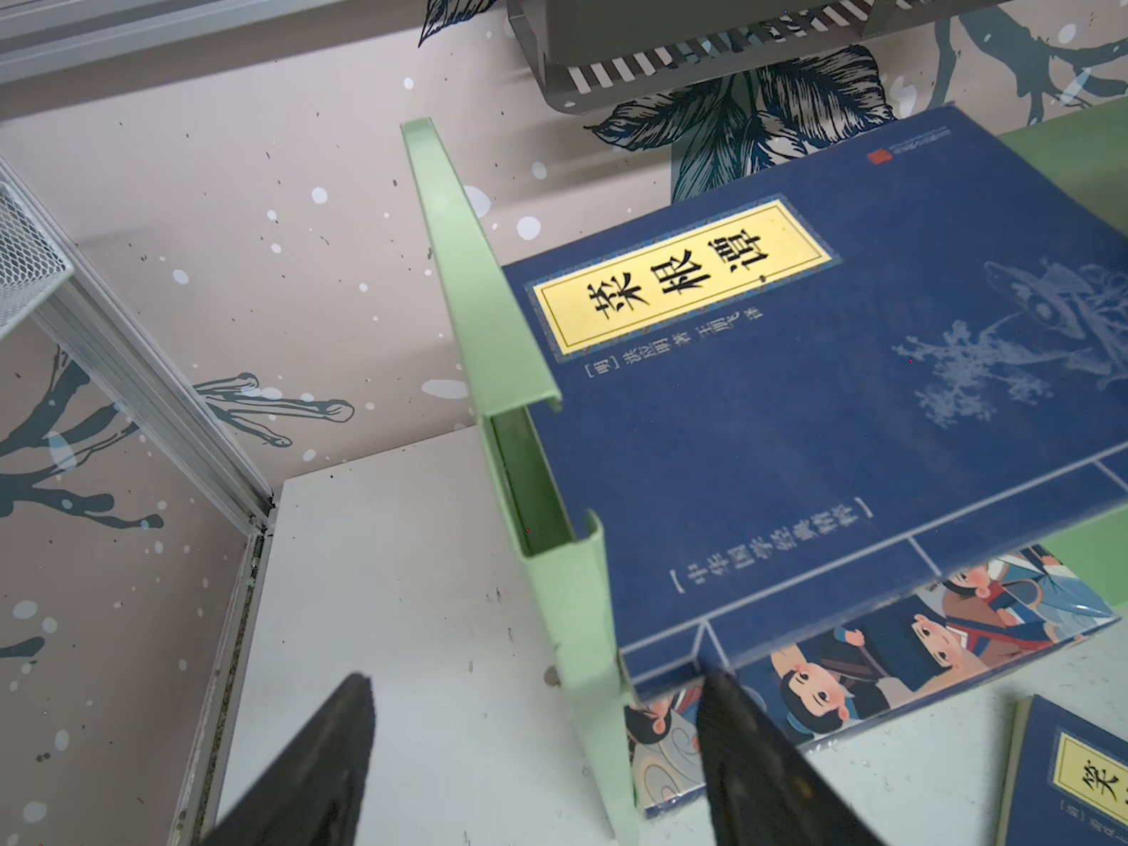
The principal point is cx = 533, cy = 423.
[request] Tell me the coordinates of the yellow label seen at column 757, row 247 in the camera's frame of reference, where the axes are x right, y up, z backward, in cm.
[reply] 7.4, 5.3, -16.0
